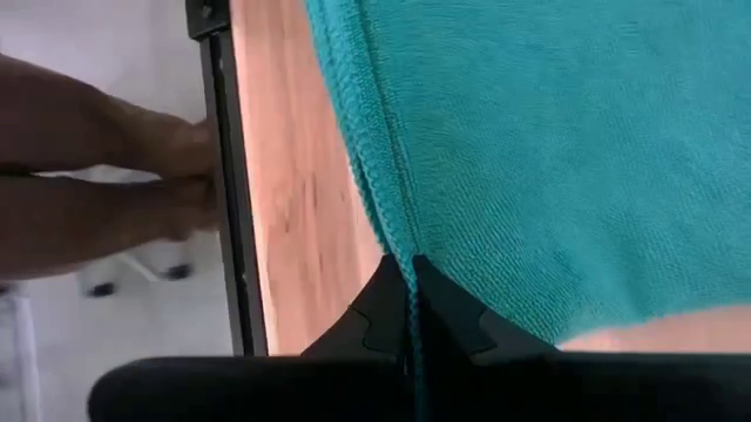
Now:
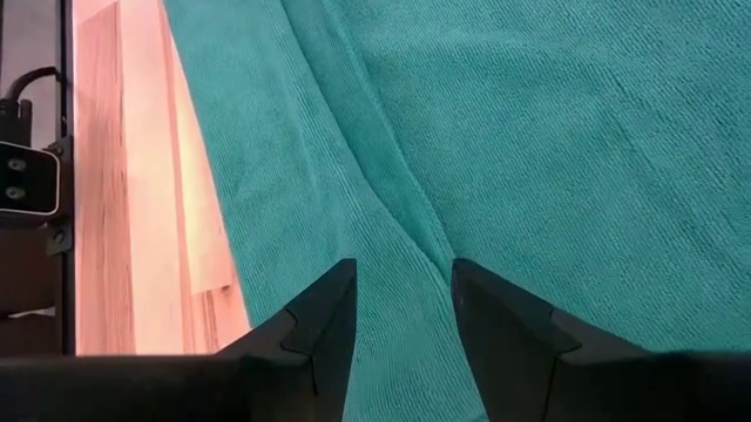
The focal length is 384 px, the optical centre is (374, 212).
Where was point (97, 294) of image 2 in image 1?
[275, 58]
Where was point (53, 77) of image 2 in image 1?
out of view
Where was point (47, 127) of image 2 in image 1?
out of view
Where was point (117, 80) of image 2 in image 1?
out of view
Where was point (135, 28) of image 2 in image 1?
out of view
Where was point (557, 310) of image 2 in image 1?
on the gripper
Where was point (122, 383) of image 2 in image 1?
on the gripper
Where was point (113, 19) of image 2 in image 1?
out of view
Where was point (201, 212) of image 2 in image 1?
out of view
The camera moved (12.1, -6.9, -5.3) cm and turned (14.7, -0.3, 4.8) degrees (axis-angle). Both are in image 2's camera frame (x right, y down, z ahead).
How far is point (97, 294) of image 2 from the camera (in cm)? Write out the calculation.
In image 1: (275, 58)
Lens distortion: small
Corrected for the turn = (275, 58) rotated by (-14.7, 0.3, -4.8) degrees = (275, 172)
Parallax in x = 275 - 97 = 178 px
Pixels from centre = 275 - 374 = -99 px
Depth = (focal length * move right - pixels from centre * move ahead) / parallax = (384 * 12.1 - (-99) * (-5.3)) / 178 = (4646.4 - 524.7) / 178 = 4121.7 / 178 = 23.2 cm
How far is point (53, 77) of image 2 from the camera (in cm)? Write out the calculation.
In image 1: out of view, so can't triangulate
Depth ≈ 27.9 cm
